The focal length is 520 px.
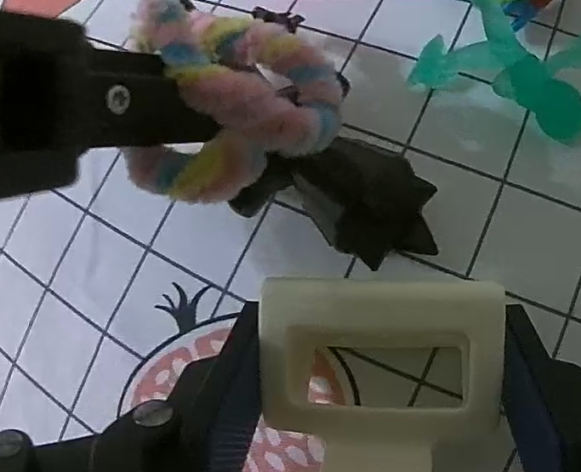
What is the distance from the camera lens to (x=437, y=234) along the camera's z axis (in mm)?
133

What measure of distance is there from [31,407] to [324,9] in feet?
0.537

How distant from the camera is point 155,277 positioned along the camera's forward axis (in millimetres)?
151

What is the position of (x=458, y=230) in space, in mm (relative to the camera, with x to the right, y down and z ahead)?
(44, -1, 132)

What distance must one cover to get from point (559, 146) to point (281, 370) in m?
0.096

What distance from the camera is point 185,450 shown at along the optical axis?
0.077m

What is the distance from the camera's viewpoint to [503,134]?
13.6cm

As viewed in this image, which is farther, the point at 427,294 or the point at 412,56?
the point at 412,56

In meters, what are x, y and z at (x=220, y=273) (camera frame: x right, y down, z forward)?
(-0.020, 0.011, 0.146)

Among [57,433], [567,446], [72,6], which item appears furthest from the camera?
[72,6]

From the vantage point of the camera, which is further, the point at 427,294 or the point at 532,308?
the point at 532,308

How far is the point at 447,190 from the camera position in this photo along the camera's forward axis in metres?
0.136

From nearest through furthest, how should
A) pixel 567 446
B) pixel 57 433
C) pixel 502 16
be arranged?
1. pixel 567 446
2. pixel 502 16
3. pixel 57 433

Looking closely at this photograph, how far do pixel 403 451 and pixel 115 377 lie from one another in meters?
0.086

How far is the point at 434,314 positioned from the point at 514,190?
0.052 m

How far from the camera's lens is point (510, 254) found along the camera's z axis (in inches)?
4.99

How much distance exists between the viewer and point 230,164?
0.108m

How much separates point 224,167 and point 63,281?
0.085 metres

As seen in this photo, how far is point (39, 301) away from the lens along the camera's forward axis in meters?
0.160

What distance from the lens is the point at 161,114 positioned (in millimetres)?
96

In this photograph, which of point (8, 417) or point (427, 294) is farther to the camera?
point (8, 417)

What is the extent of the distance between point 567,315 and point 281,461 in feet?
0.268

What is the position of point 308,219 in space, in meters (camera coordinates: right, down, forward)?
(0.005, -0.004, 0.144)
